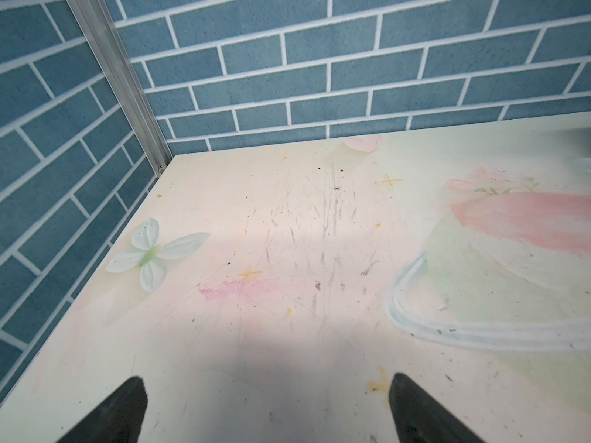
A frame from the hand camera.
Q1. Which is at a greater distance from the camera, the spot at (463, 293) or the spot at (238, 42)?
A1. spot at (238, 42)

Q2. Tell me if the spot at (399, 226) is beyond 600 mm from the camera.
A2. No

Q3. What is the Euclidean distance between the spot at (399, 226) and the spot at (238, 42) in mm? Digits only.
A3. 324

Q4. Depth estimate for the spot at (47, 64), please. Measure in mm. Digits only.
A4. 275

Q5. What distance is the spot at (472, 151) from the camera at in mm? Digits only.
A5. 341

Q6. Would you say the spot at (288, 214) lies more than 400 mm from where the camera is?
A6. No

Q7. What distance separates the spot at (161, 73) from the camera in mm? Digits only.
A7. 389

